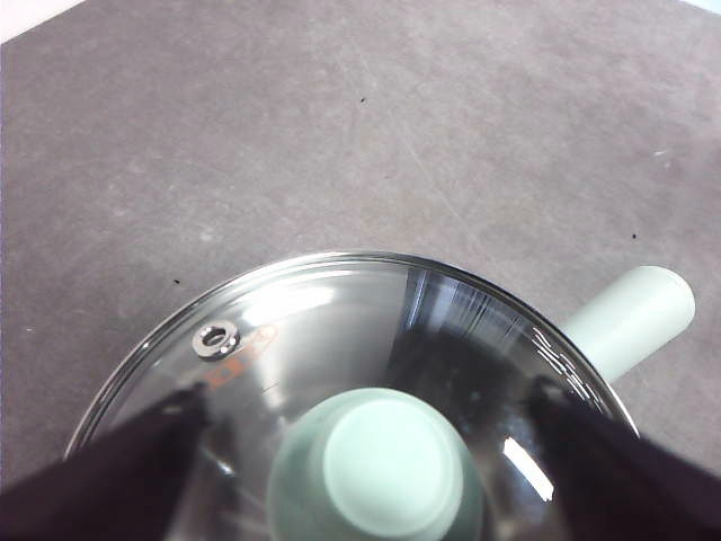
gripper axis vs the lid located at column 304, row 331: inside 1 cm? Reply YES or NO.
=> NO.
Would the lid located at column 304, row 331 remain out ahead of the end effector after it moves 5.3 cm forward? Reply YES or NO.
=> NO.
